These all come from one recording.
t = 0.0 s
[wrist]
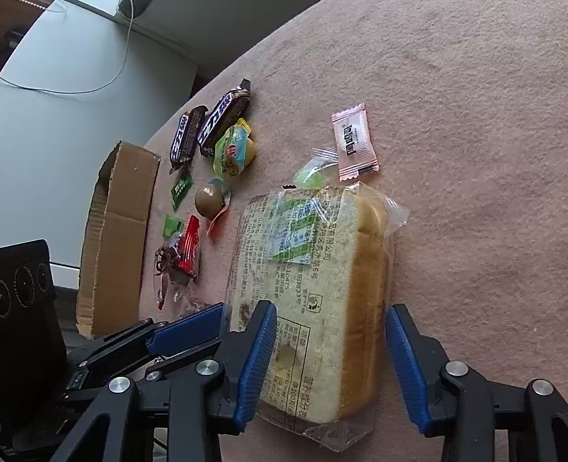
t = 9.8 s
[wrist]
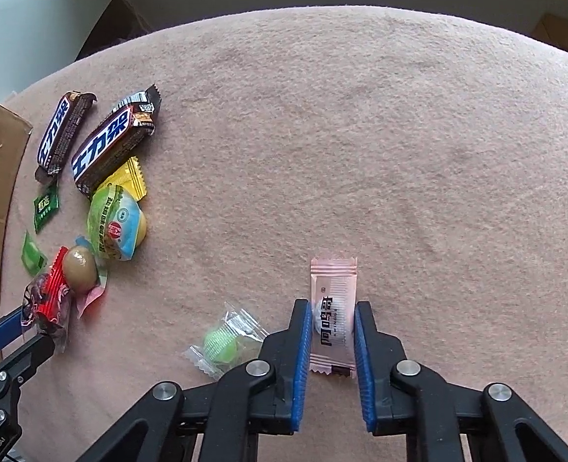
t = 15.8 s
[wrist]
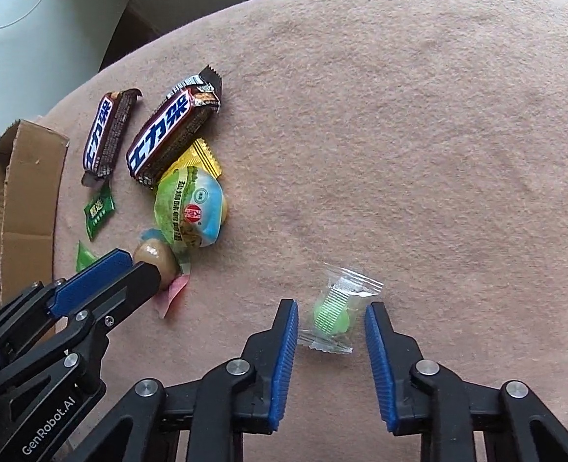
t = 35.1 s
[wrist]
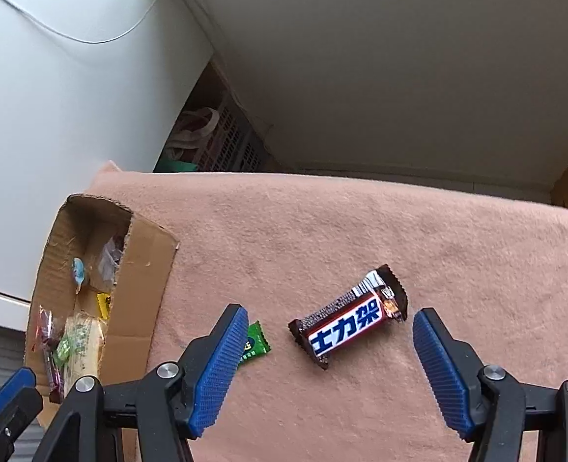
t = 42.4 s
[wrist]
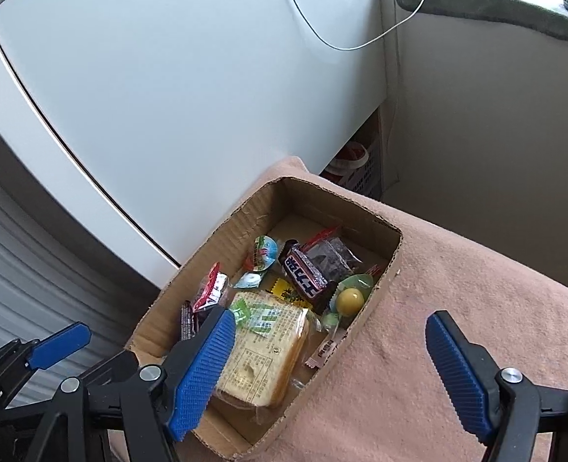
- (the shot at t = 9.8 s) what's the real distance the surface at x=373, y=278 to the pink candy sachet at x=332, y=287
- about 18 mm
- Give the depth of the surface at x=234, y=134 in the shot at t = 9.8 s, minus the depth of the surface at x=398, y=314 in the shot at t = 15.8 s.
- 33 mm
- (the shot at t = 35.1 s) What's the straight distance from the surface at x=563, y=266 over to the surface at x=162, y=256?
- about 332 mm
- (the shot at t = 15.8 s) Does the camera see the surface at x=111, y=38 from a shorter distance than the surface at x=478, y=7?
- no
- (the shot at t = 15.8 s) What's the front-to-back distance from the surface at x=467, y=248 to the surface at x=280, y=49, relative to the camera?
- about 43 mm
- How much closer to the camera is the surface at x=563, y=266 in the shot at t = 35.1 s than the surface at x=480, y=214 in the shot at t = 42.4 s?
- 621 mm
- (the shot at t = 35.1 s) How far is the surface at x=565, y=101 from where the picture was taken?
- about 413 mm
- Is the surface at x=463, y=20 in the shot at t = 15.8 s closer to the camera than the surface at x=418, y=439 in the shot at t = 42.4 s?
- yes
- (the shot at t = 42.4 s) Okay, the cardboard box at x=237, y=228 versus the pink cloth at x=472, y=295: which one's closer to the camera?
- the pink cloth
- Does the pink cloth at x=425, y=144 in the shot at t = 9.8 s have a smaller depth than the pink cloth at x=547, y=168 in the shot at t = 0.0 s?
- no
